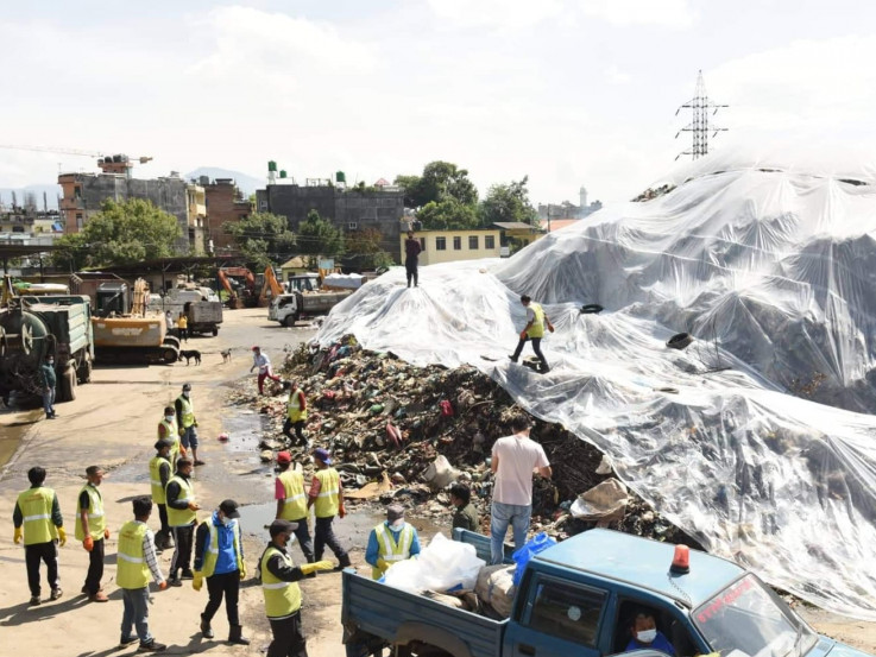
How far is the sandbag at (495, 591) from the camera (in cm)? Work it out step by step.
Edges: (502, 564), (502, 618)
True size ≈ 36.9 cm
Size in pixels = 618 - 564 = 54 px
Focal length ≈ 820 px
Depth = focal length · true size / size in pixels = 820 · 36.9 / 54 = 560.3 cm
